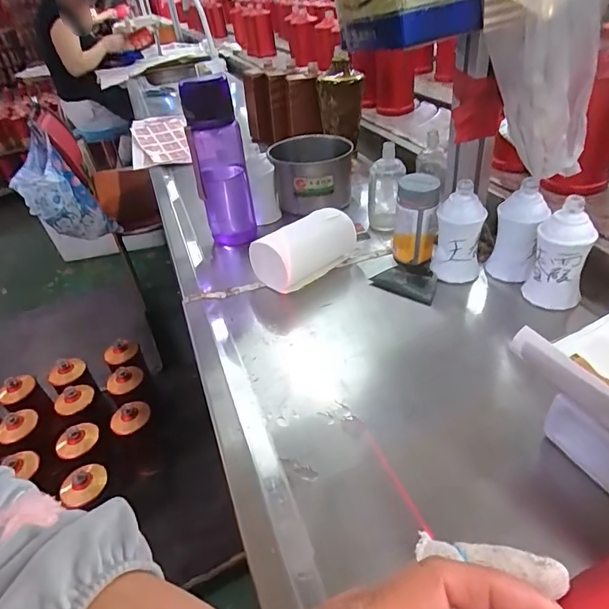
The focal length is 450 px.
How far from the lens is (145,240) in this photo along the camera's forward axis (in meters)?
2.119

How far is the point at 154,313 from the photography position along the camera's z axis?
1.673m

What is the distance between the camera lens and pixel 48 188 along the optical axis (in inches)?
47.79

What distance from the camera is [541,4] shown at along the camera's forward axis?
391mm

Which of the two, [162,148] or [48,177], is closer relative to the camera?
[162,148]

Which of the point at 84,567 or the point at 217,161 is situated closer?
the point at 84,567

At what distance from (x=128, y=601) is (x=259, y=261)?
40.8 cm

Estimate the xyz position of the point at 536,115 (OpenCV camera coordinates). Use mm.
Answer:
(223, -182, 432)

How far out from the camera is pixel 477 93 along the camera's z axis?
0.510 m

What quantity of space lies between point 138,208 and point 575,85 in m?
1.319

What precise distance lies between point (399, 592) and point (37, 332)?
1.956 meters

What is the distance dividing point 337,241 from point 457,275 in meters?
0.161

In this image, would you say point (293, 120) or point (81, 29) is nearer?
point (293, 120)

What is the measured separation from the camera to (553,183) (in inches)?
25.55

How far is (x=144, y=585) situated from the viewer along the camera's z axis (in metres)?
0.234

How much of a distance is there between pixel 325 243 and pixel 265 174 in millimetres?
189

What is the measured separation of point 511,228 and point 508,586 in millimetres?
446

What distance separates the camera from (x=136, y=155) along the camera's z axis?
1008 mm

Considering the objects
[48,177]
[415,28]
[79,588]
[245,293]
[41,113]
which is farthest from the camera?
[41,113]

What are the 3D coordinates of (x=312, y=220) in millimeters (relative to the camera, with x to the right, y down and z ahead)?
(11, -111, 596)

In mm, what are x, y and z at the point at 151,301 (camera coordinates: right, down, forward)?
(-683, -14, 2007)

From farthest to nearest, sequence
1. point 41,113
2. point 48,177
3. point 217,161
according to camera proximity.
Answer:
point 41,113, point 48,177, point 217,161

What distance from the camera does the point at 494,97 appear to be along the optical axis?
518 mm
